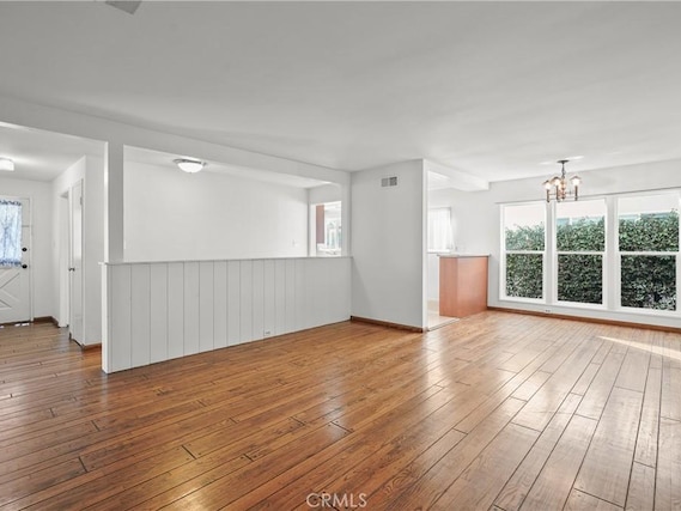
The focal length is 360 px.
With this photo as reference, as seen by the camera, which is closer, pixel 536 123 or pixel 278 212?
pixel 536 123

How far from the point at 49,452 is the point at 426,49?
3.47 meters

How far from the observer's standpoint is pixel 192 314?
4.21m

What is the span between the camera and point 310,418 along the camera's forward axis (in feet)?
8.68

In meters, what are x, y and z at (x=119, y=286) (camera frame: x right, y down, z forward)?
(-2.29, 0.32, 3.61)

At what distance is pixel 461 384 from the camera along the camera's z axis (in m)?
3.32

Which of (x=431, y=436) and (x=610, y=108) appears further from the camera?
(x=610, y=108)

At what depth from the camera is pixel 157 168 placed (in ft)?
18.5

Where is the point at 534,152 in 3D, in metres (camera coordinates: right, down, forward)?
(2.61, -1.40, 4.98)

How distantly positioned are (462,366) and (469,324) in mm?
2254

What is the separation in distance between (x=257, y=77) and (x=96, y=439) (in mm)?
2769

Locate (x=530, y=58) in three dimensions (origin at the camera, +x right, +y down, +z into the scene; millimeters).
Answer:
(1284, -1339, 2491)

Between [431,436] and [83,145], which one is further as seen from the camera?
[83,145]

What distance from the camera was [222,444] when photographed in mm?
2274

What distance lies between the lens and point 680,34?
7.45 ft

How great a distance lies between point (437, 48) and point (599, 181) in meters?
5.20

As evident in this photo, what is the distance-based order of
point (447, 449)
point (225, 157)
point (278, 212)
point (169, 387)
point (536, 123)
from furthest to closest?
point (278, 212)
point (225, 157)
point (536, 123)
point (169, 387)
point (447, 449)

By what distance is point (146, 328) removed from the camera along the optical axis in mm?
3816

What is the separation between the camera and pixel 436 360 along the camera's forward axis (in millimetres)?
4025

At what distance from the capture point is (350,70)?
8.56 feet

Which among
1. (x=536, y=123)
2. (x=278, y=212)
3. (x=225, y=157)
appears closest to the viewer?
(x=536, y=123)

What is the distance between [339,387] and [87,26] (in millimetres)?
3148

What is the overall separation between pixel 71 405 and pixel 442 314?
5.65 metres
